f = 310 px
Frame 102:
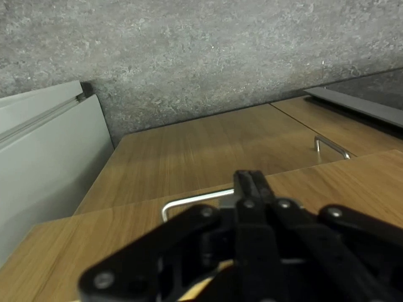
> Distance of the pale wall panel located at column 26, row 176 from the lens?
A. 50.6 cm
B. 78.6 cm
A
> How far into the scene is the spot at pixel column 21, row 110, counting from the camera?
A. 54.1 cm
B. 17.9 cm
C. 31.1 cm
A
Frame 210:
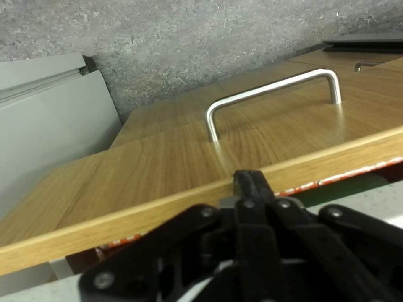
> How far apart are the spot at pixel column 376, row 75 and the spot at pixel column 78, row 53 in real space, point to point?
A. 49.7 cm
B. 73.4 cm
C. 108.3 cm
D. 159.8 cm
B
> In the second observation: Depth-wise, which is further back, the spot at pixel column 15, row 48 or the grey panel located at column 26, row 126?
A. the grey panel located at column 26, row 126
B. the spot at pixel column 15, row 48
B
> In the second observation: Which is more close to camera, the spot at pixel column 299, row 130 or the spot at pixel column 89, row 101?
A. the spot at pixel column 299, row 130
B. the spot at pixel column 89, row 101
A
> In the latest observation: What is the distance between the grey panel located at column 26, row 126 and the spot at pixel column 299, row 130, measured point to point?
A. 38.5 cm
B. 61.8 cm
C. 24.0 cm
A
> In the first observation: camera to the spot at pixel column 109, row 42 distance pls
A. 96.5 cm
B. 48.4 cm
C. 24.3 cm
A
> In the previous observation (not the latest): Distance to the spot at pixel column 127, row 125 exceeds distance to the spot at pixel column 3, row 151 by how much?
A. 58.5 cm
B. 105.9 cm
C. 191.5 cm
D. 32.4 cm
A
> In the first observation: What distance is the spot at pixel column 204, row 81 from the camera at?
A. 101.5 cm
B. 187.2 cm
A
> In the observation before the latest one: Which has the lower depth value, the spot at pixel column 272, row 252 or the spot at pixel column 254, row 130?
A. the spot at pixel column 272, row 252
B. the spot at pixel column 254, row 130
A
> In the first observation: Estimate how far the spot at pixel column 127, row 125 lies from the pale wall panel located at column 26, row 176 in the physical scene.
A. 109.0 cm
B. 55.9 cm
B
